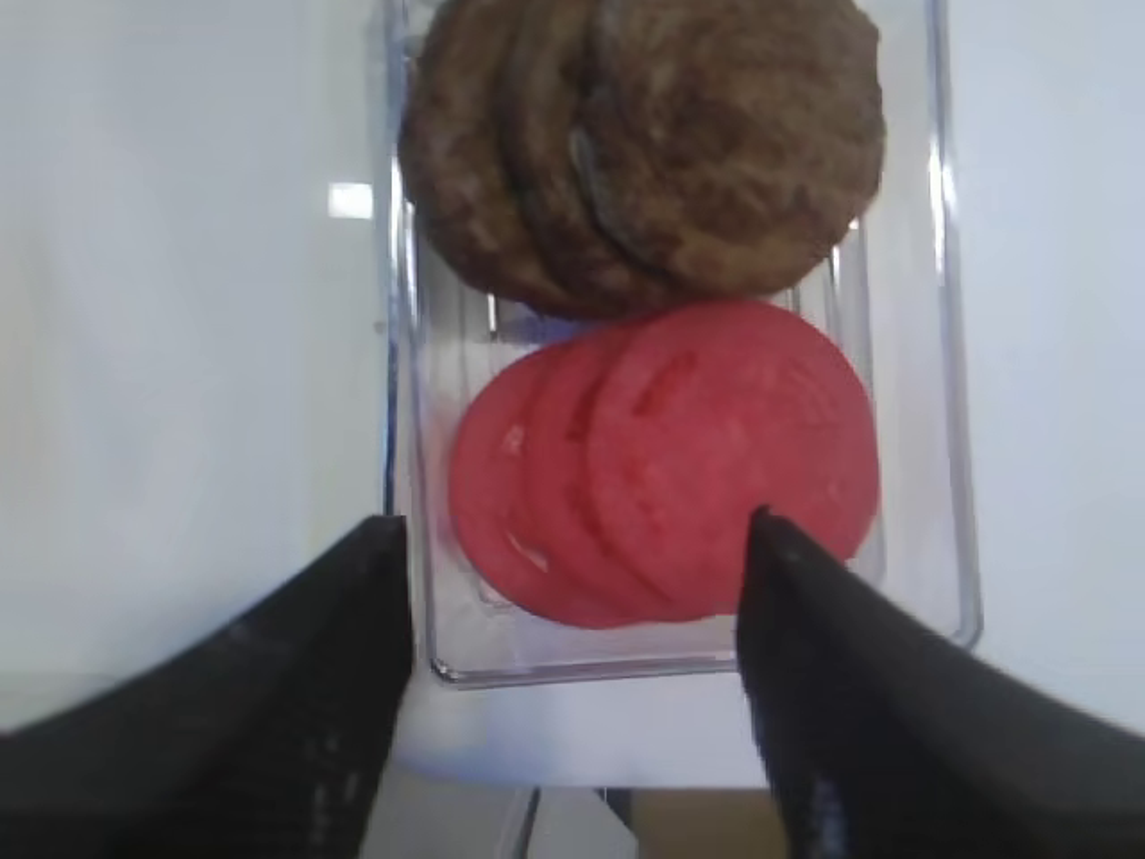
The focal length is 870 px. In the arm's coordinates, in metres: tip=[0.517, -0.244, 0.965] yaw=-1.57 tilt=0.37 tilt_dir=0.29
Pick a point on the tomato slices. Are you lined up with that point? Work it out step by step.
Tomato slices: at (670, 459)
Where the gripper would land: (618, 520)
Error right in the picture ~ 0.013 m
Error up in the picture ~ 0.017 m
Picture right, in the arm's axes = (cos(yaw), sin(yaw)) = (cos(-1.57), sin(-1.57)) = (0.001, -1.000)
Picture up, in the arm's axes = (-sin(yaw), cos(yaw)) = (1.000, 0.001)
Move = error right * picture right + error up * picture up = 0.013 * (0.001, -1.000) + 0.017 * (1.000, 0.001) = (0.017, -0.013) m
Target = tip + move = (0.517, -0.244) + (0.017, -0.013) = (0.534, -0.257) m
Distance to move = sqrt(0.017**2 + (-0.013)**2) = 0.021 m
Lined up (within 0.02 m)? 0.021 >= 0.02, so no
